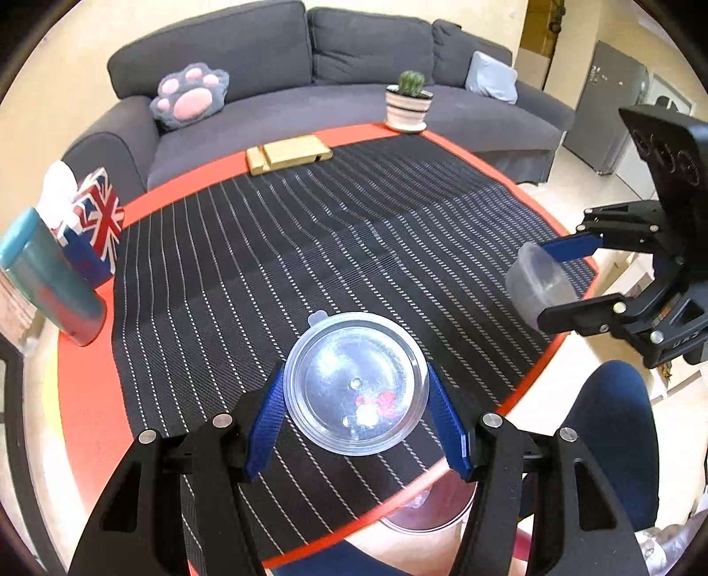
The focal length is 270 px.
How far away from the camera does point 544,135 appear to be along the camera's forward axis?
1026 mm

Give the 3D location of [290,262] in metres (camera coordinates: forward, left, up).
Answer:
(0.255, 0.063, 0.037)

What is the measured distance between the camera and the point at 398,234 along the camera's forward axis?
29.1cm

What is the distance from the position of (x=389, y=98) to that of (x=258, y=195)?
1.116 ft

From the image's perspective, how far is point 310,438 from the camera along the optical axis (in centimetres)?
9.7

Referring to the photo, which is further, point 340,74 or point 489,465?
point 340,74

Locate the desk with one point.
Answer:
(89,398)

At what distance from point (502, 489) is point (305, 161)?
431 mm

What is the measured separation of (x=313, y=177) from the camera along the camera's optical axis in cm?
35.5

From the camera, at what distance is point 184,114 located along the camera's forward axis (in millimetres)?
589

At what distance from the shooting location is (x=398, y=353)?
0.114m

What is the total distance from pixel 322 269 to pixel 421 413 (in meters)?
0.179

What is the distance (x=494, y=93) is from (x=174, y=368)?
180.1 cm

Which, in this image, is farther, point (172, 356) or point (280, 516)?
point (172, 356)

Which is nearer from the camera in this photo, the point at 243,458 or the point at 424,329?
the point at 243,458

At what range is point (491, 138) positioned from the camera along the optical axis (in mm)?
901

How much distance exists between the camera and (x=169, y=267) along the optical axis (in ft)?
0.827

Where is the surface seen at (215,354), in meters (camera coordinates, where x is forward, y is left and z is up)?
(0.203, 0.118, -0.046)

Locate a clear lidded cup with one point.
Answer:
(356, 390)
